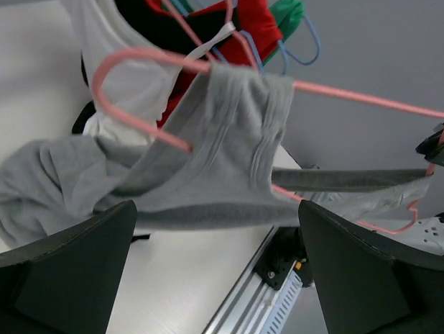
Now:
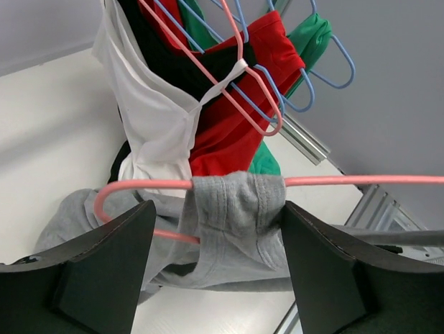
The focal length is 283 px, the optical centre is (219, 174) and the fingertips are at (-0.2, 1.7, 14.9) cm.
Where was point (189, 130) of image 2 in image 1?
[166, 91]
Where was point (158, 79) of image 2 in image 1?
[136, 37]
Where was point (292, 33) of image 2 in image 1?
[270, 8]
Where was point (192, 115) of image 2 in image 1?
[171, 76]
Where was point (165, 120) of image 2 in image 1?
[141, 79]
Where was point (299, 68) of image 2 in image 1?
[277, 39]
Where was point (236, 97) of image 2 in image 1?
[216, 61]
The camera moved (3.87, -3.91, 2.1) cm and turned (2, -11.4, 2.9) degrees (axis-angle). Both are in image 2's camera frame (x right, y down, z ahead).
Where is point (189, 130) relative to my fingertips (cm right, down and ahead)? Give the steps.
Match in image 1: (166, 91)
Lens distortion: small
Corrected for the turn = (166, 91) rotated by (-2, 11.4, -2.9) degrees = (219, 104)
Parallax in x = 219 − 189 = 30 px
Pixels from centre = 219 − 219 = 0 px
Depth = (focal length × move right − pixels from centre × move ahead) ÷ parallax = (283 × 3.87 − 0 × 2.1) ÷ 30 = (1095.21 − 0) ÷ 30 = 1095.21 ÷ 30 = 36.5 cm
Right of the camera = (x − centre x) × depth ÷ focal length = (189 − 219) × 36.5 ÷ 283 = -3.9 cm
Down from the camera = (y − centre y) × depth ÷ focal length = (130 − 174) × 36.5 ÷ 283 = -5.7 cm
Offset = (right, down, depth) − fingertips = (-3.9, -5.7, 36.5) − (-0.2, 1.7, 14.9) = (-3.7, -7.4, 21.6) cm
Between the fingers? no
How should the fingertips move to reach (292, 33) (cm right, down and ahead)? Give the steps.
Match in image 1: (270, 8)
Lens distortion: small
Corrected for the turn = (270, 8) rotated by (-2, 11.4, -2.9) degrees = (321, 9)
Parallax in x = 321 − 292 = 29 px
Pixels from centre = 321 − 219 = 102 px
Depth = (focal length × move right − pixels from centre × move ahead) ÷ parallax = (283 × 3.87 − 102 × 2.1) ÷ 29 = (1095.21 − 214.2) ÷ 29 = 881.01 ÷ 29 = 30.4 cm
Right of the camera ≈ 7.9 cm
Down from the camera ≈ -15.3 cm
Offset = (right, down, depth) − fingertips = (7.9, -15.3, 30.4) − (-0.2, 1.7, 14.9) = (8.1, -17.0, 15.5) cm
Between the fingers? no
